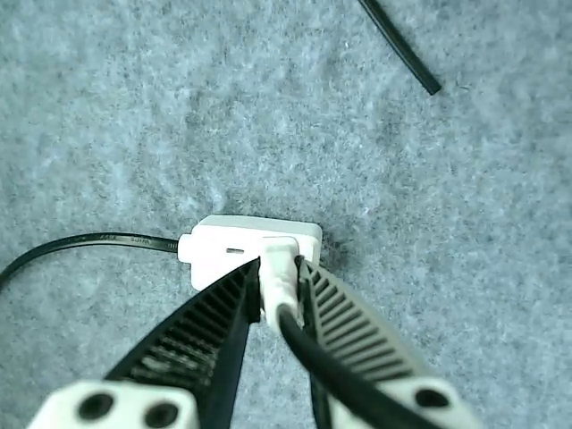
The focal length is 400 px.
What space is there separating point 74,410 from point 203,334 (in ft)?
0.102

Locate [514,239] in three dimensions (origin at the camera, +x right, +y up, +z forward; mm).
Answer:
(85, -9, 150)

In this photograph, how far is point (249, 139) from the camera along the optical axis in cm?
15.3

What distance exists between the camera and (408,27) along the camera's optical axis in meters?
0.131

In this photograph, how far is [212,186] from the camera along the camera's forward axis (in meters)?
0.163

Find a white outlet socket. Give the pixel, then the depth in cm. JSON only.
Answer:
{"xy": [234, 249], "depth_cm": 15.4}

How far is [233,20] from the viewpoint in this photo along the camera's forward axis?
13.9 cm

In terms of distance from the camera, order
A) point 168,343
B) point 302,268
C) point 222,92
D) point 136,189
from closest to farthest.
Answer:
point 168,343 < point 302,268 < point 222,92 < point 136,189

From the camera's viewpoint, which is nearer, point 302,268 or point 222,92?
point 302,268

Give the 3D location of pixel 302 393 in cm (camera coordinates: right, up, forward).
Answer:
(0.8, -8.5, 19.3)

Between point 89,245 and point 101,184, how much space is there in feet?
0.103

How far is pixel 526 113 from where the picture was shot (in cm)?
13.4

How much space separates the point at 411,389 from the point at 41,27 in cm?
17.3

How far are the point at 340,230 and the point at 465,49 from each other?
0.248 ft

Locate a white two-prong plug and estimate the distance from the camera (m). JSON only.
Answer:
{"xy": [278, 280], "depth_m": 0.120}

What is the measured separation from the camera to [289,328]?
0.320 ft

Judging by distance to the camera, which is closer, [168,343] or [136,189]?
[168,343]

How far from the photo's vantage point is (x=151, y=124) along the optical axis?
0.158 meters

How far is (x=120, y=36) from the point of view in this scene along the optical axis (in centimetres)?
14.8
